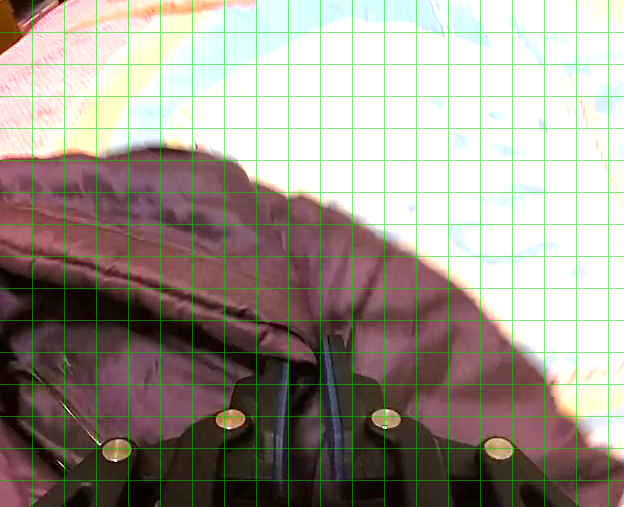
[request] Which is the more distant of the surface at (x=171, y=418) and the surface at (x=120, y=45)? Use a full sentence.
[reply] Between the surface at (x=120, y=45) and the surface at (x=171, y=418), the one that lies farther from the camera is the surface at (x=120, y=45).
